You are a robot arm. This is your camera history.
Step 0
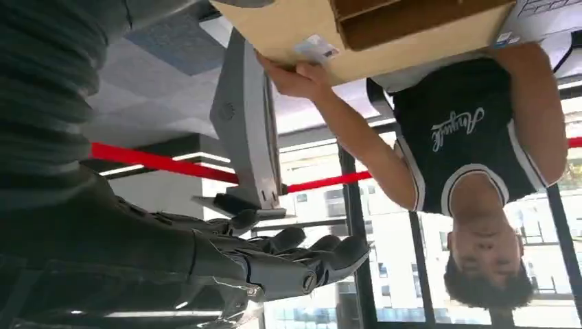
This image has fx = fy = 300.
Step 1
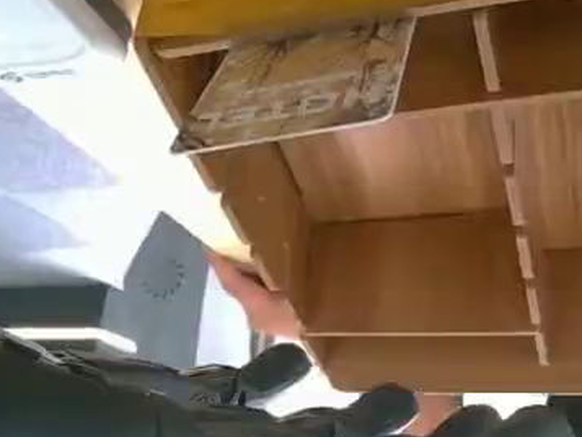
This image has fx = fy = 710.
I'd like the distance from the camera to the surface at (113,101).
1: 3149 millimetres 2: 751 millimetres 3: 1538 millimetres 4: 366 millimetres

4

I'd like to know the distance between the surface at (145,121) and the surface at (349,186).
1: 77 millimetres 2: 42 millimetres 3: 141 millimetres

3

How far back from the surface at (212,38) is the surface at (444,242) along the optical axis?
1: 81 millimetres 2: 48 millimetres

1

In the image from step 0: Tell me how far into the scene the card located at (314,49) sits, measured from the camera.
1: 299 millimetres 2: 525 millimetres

2

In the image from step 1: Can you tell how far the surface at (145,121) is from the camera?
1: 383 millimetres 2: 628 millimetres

1

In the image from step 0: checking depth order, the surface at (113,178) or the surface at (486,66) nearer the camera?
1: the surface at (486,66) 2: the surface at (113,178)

1

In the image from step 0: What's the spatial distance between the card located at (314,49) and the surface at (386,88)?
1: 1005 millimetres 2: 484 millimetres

2

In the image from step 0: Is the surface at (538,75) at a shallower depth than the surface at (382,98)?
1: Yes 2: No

1

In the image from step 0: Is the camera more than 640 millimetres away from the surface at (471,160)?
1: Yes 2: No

1

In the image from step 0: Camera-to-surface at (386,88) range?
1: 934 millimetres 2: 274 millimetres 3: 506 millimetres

1

